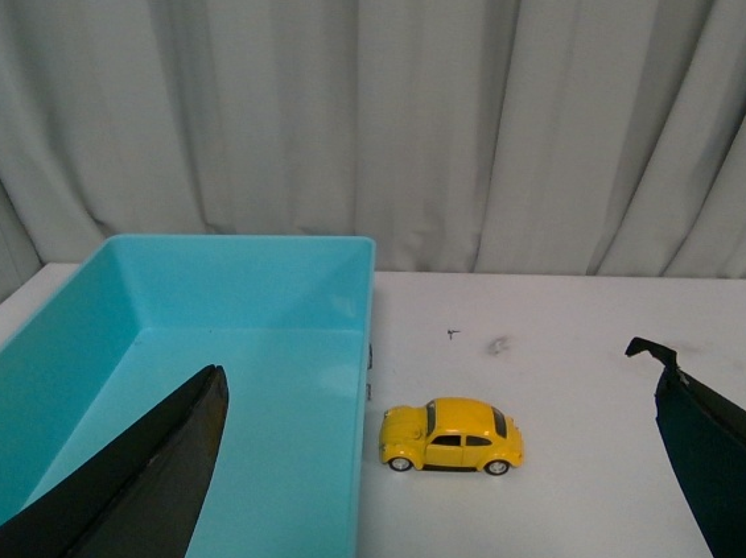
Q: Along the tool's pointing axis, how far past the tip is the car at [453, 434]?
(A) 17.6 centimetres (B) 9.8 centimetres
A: A
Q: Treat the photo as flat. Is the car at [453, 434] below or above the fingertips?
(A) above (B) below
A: B
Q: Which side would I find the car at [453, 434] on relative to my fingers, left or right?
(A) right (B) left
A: A
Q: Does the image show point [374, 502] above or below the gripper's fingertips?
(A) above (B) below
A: B
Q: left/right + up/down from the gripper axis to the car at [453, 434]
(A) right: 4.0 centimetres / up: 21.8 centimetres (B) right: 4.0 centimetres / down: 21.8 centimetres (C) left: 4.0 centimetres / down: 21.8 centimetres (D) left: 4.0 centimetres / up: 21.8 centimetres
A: B
